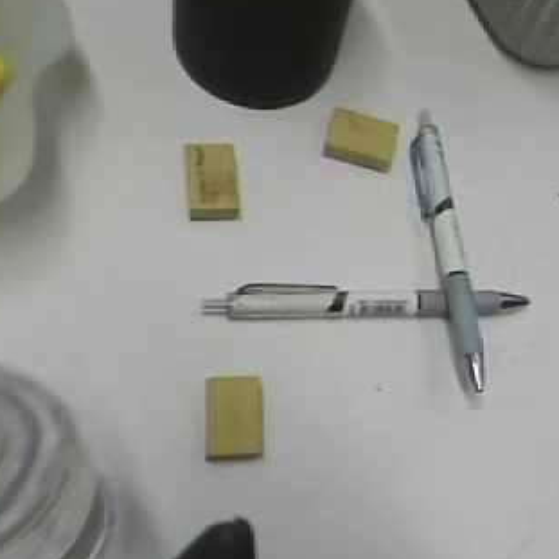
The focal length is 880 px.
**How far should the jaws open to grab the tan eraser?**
Approximately 22 mm

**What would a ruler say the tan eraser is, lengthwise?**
Approximately 34 mm

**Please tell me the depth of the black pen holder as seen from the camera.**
Approximately 360 mm

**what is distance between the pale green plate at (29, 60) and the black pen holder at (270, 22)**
Approximately 94 mm

